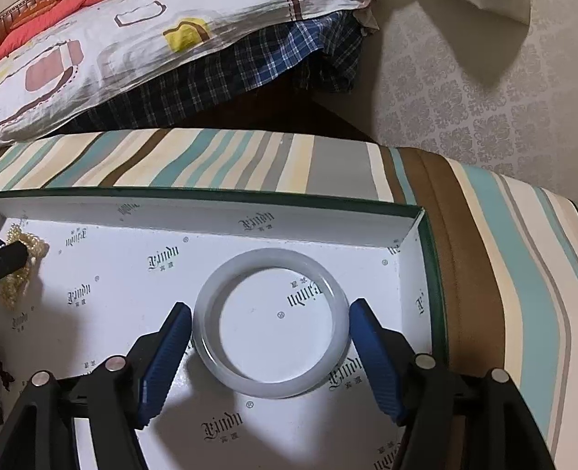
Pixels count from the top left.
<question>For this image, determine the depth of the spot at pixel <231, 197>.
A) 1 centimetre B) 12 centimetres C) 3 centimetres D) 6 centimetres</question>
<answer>B</answer>
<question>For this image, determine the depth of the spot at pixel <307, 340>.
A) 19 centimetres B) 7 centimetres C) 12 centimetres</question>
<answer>C</answer>
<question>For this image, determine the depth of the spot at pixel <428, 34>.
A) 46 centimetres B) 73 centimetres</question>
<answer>A</answer>
